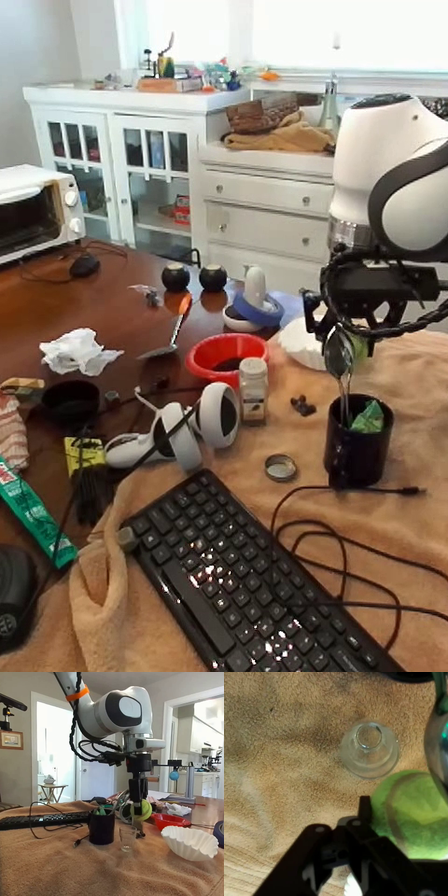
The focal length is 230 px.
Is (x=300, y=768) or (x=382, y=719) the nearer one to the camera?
(x=382, y=719)

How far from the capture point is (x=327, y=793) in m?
0.280

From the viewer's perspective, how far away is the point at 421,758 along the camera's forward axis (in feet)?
0.810

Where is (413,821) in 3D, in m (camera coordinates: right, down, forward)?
(0.046, 0.022, 0.131)

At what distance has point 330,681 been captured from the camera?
22.7 centimetres

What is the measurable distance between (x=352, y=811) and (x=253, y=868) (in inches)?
6.98

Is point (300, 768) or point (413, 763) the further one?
point (300, 768)

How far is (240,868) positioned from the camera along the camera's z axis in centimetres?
35.5

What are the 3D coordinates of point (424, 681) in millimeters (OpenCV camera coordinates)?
(56, -66, 140)

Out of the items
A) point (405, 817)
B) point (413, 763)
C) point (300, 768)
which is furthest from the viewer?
point (300, 768)

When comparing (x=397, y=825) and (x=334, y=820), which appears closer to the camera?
(x=397, y=825)

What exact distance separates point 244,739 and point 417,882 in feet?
0.805

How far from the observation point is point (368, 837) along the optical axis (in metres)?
0.107

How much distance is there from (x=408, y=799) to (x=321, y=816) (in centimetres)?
17.3

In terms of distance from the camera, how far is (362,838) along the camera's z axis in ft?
0.348

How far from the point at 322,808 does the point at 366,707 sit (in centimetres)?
13.1

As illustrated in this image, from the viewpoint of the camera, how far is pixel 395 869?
7.9 centimetres

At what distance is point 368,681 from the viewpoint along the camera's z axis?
8.72 inches

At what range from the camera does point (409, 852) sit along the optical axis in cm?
13.1

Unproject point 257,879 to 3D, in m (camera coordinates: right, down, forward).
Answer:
(-0.116, 0.144, 0.363)

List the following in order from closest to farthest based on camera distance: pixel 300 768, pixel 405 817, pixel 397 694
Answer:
1. pixel 405 817
2. pixel 397 694
3. pixel 300 768

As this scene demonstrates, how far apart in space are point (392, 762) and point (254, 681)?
0.531 ft
